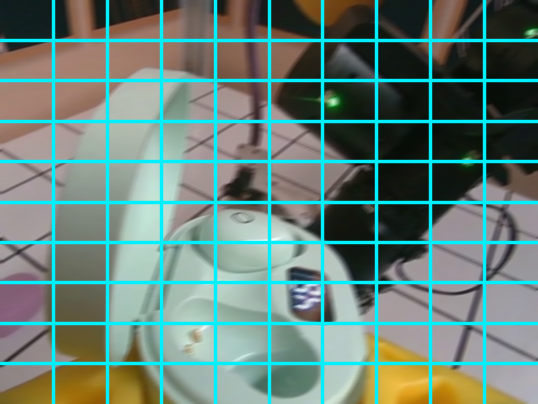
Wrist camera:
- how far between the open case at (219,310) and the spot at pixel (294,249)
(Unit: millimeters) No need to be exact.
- 24 millimetres
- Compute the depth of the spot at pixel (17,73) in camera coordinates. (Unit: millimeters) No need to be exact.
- 576 millimetres
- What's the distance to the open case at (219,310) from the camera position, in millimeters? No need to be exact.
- 81 millimetres
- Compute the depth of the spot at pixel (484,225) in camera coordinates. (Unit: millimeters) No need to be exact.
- 571 millimetres
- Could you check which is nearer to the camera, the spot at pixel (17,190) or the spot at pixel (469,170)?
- the spot at pixel (469,170)
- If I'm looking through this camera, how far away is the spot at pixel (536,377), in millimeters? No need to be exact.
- 400 millimetres
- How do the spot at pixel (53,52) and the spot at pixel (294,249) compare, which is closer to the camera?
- the spot at pixel (294,249)
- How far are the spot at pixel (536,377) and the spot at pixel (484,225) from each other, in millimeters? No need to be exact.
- 214 millimetres
